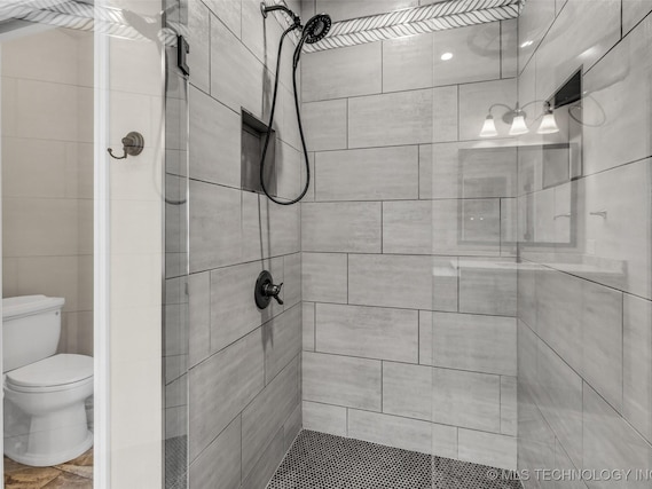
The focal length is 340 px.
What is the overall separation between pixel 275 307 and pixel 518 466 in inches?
46.4

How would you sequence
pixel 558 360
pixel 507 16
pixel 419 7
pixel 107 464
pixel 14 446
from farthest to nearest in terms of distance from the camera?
1. pixel 419 7
2. pixel 507 16
3. pixel 558 360
4. pixel 107 464
5. pixel 14 446

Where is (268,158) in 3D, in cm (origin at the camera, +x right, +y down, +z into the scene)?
(-26, -40, 155)

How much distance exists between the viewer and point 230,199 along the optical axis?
1211 millimetres

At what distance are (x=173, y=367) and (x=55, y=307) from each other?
34 centimetres

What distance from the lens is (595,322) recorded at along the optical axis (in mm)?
883

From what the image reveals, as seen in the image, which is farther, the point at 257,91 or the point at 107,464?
the point at 257,91

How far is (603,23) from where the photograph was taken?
849mm

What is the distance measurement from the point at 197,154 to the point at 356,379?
1.37 m

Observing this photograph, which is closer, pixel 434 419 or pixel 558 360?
pixel 558 360

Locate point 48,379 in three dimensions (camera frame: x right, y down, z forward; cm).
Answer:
(-56, 27, 69)

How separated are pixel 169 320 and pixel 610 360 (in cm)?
114

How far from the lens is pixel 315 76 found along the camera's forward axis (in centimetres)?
182

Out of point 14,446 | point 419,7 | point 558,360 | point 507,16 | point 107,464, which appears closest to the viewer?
point 14,446

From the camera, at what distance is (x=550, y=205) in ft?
3.53

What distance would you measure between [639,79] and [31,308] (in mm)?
1367

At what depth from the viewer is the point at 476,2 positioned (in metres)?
1.40

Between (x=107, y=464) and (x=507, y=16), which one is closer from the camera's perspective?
(x=107, y=464)

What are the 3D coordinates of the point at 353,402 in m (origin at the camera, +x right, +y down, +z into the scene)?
(0.15, 0.84, 1.79)

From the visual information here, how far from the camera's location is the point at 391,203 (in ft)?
5.63

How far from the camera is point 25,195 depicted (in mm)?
643

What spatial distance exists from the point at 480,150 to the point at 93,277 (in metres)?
1.30

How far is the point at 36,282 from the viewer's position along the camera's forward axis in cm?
67
